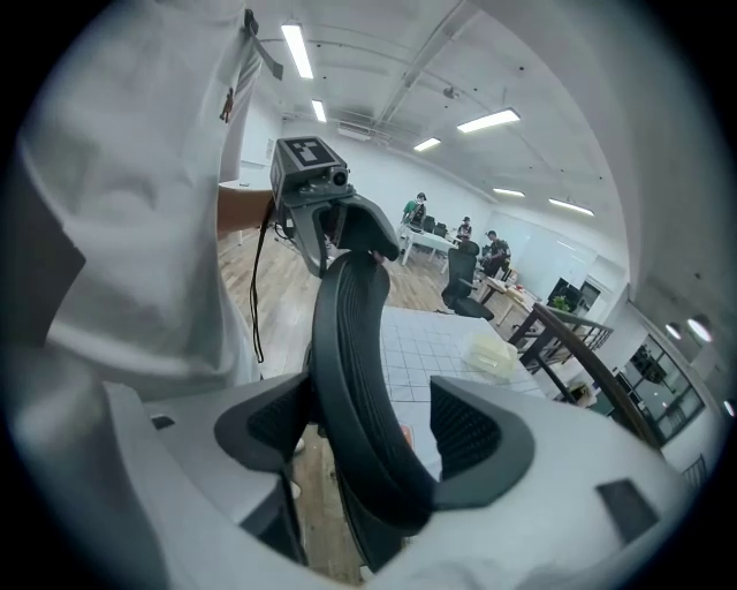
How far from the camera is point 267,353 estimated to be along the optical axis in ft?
3.962

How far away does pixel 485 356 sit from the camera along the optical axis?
1.911 ft

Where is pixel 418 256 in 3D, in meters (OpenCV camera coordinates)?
(1.354, -0.985, 4.675)

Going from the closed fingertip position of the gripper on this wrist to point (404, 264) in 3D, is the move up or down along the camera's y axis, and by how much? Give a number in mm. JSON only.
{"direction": "up", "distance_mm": 658}

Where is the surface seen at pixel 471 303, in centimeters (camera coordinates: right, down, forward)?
(118.4, 13.9, 185.0)

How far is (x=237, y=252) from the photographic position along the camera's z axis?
7.554ft

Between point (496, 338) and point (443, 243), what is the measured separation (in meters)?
3.277

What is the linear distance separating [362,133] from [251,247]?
13.881 feet

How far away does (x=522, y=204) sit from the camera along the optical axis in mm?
4129

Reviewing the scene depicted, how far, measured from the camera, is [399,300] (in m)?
2.414

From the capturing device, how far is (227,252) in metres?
2.205

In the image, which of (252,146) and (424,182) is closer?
(252,146)

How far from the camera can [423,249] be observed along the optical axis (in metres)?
4.935

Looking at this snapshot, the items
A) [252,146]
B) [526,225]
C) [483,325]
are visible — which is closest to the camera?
[483,325]

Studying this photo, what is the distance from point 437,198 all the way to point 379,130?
2.705 metres

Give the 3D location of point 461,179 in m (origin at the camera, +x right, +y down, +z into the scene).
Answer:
(2.975, -3.674, 4.689)

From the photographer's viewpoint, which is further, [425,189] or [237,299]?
[425,189]

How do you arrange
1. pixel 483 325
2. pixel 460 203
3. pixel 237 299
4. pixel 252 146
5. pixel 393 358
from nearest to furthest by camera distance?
1. pixel 393 358
2. pixel 483 325
3. pixel 237 299
4. pixel 252 146
5. pixel 460 203

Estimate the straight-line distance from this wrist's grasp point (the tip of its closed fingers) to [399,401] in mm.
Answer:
421

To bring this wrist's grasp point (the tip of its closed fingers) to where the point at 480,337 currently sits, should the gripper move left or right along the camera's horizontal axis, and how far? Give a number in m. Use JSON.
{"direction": "right", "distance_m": 0.461}

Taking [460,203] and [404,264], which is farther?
[460,203]

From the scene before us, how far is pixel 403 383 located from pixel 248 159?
5.524 meters

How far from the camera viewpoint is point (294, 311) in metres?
1.684

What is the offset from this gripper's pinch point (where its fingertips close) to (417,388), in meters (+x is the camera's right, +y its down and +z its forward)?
(0.152, 0.244, 0.374)

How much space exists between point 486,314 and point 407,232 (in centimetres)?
239.8

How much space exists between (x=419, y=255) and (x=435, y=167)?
2879mm

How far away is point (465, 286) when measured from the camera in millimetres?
1753
